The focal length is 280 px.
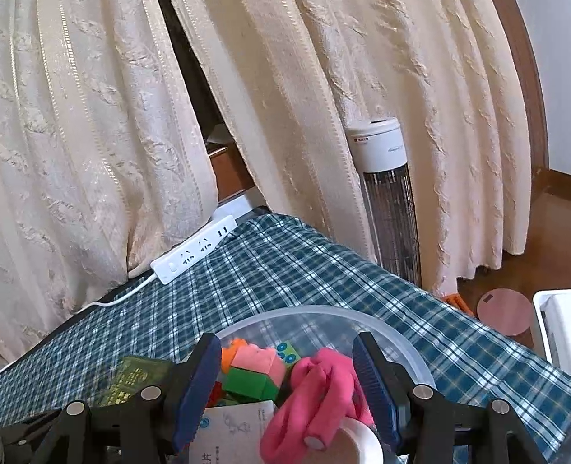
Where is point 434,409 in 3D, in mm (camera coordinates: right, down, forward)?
(43, 49, 59)

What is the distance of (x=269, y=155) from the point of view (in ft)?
1.963

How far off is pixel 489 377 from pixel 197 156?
506 mm

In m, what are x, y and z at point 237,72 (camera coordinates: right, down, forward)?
(-0.101, -0.345, 0.522)

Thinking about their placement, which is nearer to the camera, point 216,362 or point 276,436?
point 216,362

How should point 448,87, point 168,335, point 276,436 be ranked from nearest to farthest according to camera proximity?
1. point 276,436
2. point 168,335
3. point 448,87

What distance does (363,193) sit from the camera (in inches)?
22.12

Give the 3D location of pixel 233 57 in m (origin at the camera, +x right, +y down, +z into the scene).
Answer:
(-0.111, -0.379, 0.508)

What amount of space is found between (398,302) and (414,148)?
24.54 inches

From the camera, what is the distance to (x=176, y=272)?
486 mm

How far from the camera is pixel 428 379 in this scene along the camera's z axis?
13.6 cm

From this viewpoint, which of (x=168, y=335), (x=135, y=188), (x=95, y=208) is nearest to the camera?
(x=168, y=335)

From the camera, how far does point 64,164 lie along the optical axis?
384 mm

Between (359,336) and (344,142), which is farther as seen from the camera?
(344,142)

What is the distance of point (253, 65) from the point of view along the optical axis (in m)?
0.494

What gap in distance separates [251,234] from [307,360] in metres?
0.347

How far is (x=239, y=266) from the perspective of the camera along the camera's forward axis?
0.429 m

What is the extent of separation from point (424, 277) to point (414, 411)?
96.9 cm

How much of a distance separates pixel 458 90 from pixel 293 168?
2.146 feet

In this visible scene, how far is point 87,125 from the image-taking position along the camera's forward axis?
0.422 metres

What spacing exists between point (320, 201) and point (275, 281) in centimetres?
28.0

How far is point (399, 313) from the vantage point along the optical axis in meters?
0.231

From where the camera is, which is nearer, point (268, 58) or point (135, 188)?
point (268, 58)
